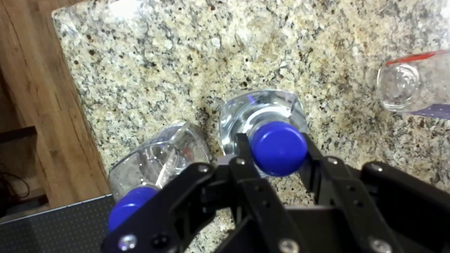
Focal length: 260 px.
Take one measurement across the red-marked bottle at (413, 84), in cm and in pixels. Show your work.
Physical size ≈ 6.0 cm
Endpoints: (413, 54), (413, 114)
Size in pixels = 114 - 54 = 60 px
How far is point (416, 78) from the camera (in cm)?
24.5
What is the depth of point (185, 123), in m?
0.30
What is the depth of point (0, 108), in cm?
113.2
